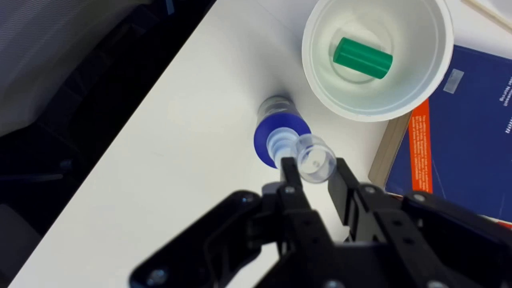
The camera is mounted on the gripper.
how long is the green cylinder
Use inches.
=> Measured along its longest side, the green cylinder is about 2.6 inches.
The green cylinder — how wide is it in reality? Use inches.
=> From the image, the width of the green cylinder is estimated at 1.2 inches.
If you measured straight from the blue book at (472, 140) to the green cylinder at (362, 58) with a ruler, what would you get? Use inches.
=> The actual distance between the blue book and the green cylinder is close to 6.4 inches.
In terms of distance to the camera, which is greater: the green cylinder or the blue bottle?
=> From the camera's viewpoint, the farther of the green cylinder and the blue bottle is the green cylinder.
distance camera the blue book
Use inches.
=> From the lens, the blue book is about 13.7 inches away.
